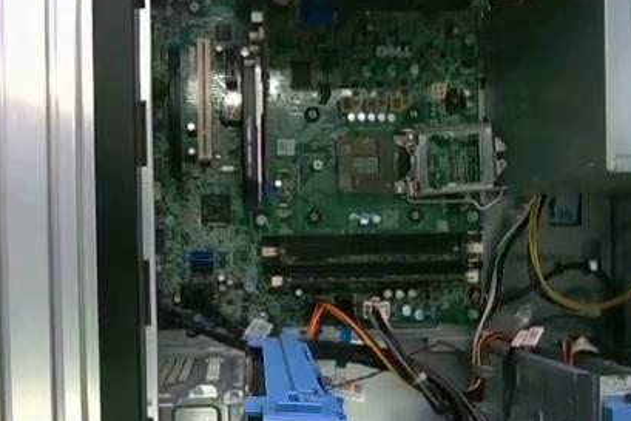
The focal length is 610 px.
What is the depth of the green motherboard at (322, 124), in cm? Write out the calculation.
Actual span ≈ 19.6 cm
Opposite edges: (322, 30), (322, 296)
Apparent span = 296 − 30 = 266 px
Distance from the camera = focal length × actual span / apparent span = 610 × 19.6 / 266 = 44.9 cm
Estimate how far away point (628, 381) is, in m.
0.308
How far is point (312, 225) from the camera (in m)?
0.451
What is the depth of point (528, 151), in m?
0.397
